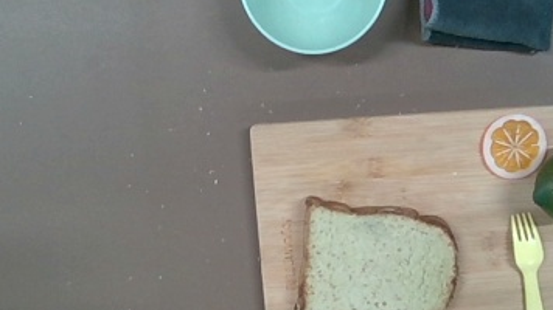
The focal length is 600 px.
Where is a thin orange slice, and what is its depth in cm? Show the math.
Pixel: (513, 144)
Endpoints: (482, 146), (546, 146)
Size in the image = 546 − 482 = 64 px
Physical size ≈ 5.6 cm
Depth = focal length × physical size ÷ size in the image = 600 × 5.6 ÷ 64 = 52.5 cm
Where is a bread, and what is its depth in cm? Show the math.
Pixel: (381, 265)
Endpoints: (303, 258), (456, 274)
Size in the image = √((456 − 303)² + (274 − 258)²) = 154 px
Physical size ≈ 13.8 cm
Depth = focal length × physical size ÷ size in the image = 600 × 13.8 ÷ 154 = 53.8 cm
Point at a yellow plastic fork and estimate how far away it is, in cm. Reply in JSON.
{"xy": [530, 253], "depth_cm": 54.2}
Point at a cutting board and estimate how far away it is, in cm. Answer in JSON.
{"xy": [420, 163], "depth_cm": 54.1}
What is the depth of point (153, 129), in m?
0.555
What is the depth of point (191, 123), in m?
0.554
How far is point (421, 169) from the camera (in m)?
0.542
